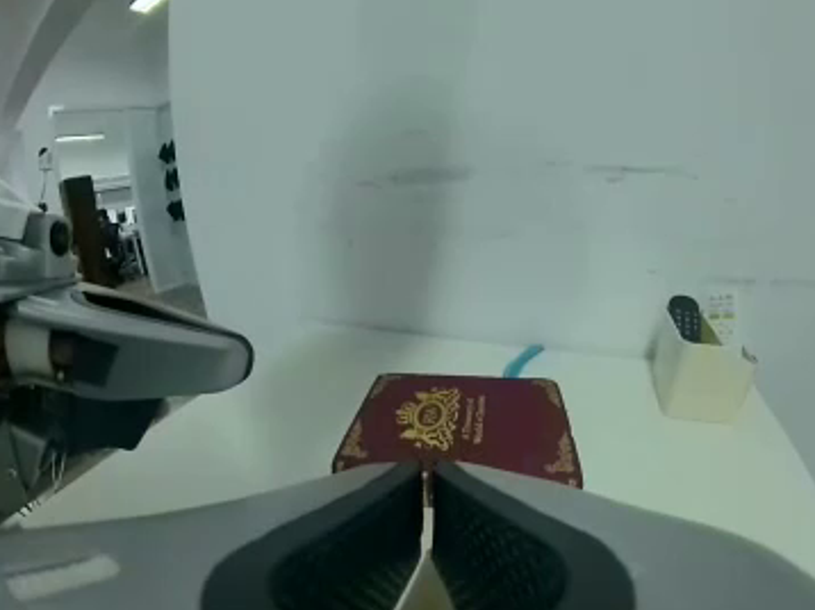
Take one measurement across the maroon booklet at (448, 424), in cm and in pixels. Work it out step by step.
Physical size ≈ 21.5 cm
Endpoints: (356, 418), (572, 433)
Apparent size = sqrt((572 - 356)^2 + (433 - 418)^2) = 217 px
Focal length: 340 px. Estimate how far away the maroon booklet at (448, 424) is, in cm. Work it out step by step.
Distance = focal length * physical size / apparent size = 340 * 21.5 / 217 = 33.7 cm
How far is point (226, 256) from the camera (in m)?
0.759
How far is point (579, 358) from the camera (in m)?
0.508
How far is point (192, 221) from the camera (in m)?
0.774
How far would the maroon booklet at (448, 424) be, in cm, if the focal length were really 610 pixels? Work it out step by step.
Distance = focal length * physical size / apparent size = 610 * 21.5 / 217 = 60.4 cm
